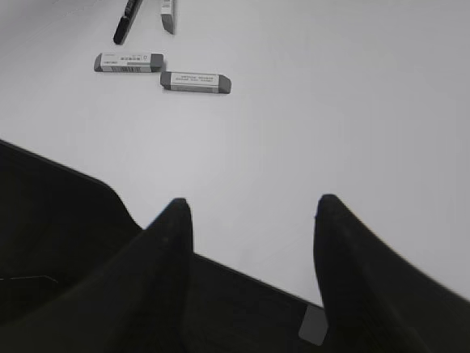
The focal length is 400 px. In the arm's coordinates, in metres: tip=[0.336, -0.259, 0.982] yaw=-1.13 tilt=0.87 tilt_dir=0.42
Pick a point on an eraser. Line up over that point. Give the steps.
Eraser: pixel (192, 82)
Spot straight below the gripper: (241, 320)
Offset right in the picture ≈ -0.049 m
Offset up in the picture ≈ 0.180 m
Picture right, in the arm's axes = (cos(yaw), sin(yaw)) = (cos(-1.13), sin(-1.13)) = (0.427, -0.904)
Picture up, in the arm's axes = (-sin(yaw), cos(yaw)) = (0.904, 0.427)
Move = offset right · picture right + offset up · picture up = -0.049 · (0.427, -0.904) + 0.180 · (0.904, 0.427) = (0.142, 0.121) m
New position = tip + move = (0.336, -0.259) + (0.142, 0.121) = (0.478, -0.138) m
Length of the move = √(0.142² + 0.121²) = 0.187 m
Already lined up (within 0.02 m)? 0.187 ≥ 0.02, so no
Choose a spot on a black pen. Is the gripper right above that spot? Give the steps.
Black pen: pixel (130, 10)
Spot straight below the gripper: (241, 320)
Offset right in the picture ≈ -0.115 m
Offset up in the picture ≈ 0.263 m
Picture right, in the arm's axes = (cos(yaw), sin(yaw)) = (cos(-1.13), sin(-1.13)) = (0.427, -0.904)
Picture up, in the arm's axes = (-sin(yaw), cos(yaw)) = (0.904, 0.427)
Move = offset right · picture right + offset up · picture up = -0.115 · (0.427, -0.904) + 0.263 · (0.904, 0.427) = (0.189, 0.216) m
New position = tip + move = (0.336, -0.259) + (0.189, 0.216) = (0.525, -0.043) m
Length of the move = √(0.189² + 0.216²) = 0.287 m
Lined up (within 0.02 m)? 0.287 ≥ 0.02, so no
